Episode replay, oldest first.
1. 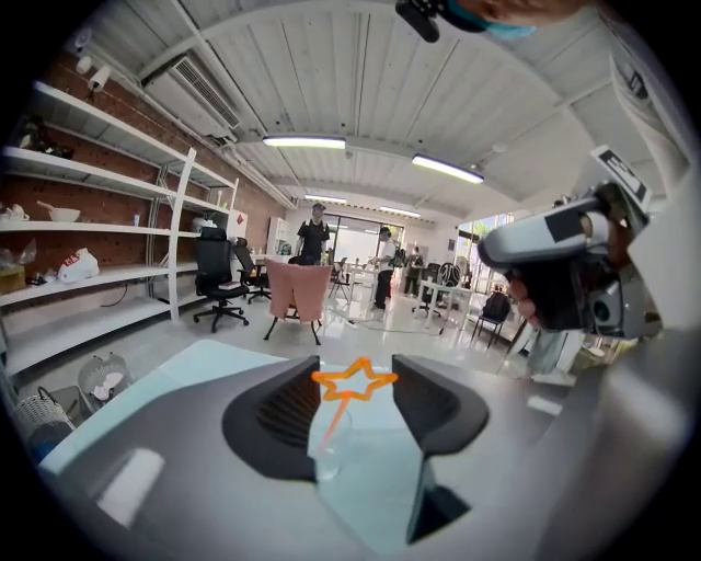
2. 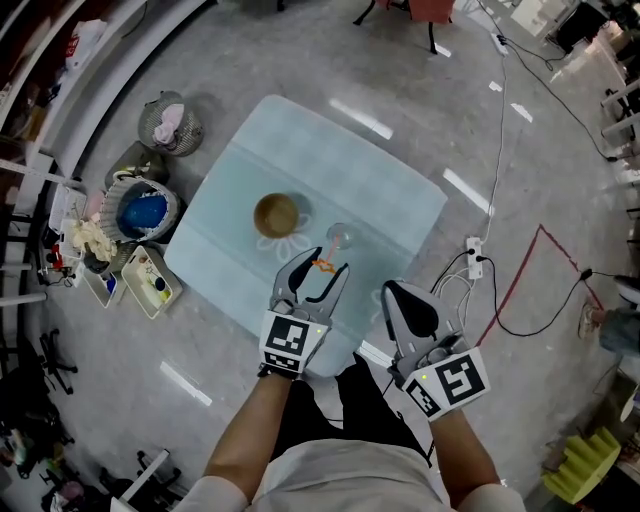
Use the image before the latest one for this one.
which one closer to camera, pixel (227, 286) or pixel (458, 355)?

pixel (227, 286)

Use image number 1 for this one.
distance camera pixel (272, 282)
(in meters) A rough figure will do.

1.5

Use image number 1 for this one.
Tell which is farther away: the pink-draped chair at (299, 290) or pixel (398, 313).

pixel (398, 313)

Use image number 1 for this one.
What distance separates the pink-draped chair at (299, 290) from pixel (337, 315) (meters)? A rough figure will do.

1.3

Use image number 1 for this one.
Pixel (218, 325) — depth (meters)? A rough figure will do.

1.5

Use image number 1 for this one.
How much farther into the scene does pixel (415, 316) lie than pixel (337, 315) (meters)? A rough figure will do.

0.5

